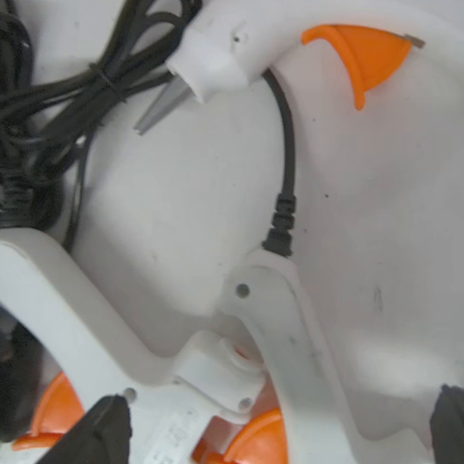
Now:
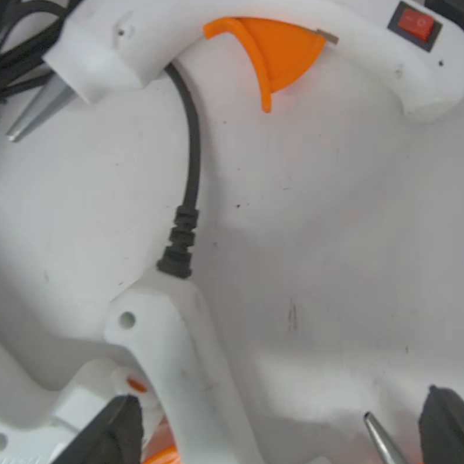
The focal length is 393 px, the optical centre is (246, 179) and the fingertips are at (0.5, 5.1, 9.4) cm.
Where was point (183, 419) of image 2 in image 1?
[289, 382]
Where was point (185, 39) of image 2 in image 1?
[284, 45]
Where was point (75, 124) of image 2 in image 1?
[184, 121]
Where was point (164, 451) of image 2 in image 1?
[268, 413]
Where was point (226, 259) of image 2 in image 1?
[317, 244]
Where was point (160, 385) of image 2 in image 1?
[267, 351]
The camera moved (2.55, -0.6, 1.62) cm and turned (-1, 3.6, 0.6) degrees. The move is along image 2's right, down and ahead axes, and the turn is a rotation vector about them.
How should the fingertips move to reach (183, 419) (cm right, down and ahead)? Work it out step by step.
Same point in image 1: (289, 382)
Lens distortion: small
Corrected for the turn = (289, 382) rotated by (1, -3.6, -0.6) degrees = (266, 372)
Shift in x = 266 - 183 = 83 px
Pixels from centre = 266 - 246 = 20 px
Depth = (focal length * move right - pixels from centre * move ahead) / shift = (393 * 2.55 - 20 * 1.62) / 83 = (1002.15 - 32.4) / 83 = 969.75 / 83 = 11.7 cm
Right of the camera ~ -1.9 cm
Down from the camera ~ 6.7 cm
Offset = (right, down, depth) - fingertips = (-1.9, 6.7, 11.7) - (0.5, 5.1, 9.4) = (-2.4, 1.6, 2.3) cm
Between the fingers? no
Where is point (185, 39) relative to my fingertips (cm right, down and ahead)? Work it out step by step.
Same point in image 1: (284, 45)
Lens distortion: small
Corrected for the turn = (284, 45) rotated by (1, -3.6, -0.6) degrees = (258, 38)
Shift in x = 258 - 185 = 73 px
Pixels from centre = 258 - 246 = 12 px
Depth = (focal length * move right - pixels from centre * move ahead) / shift = (393 * 2.55 - 12 * 1.62) / 73 = (1002.15 - 19.44) / 73 = 982.71 / 73 = 13.5 cm
Right of the camera ~ -2.1 cm
Down from the camera ~ -4.5 cm
Offset = (right, down, depth) - fingertips = (-2.1, -4.5, 13.5) - (0.5, 5.1, 9.4) = (-2.6, -9.6, 4.1) cm
Between the fingers? no
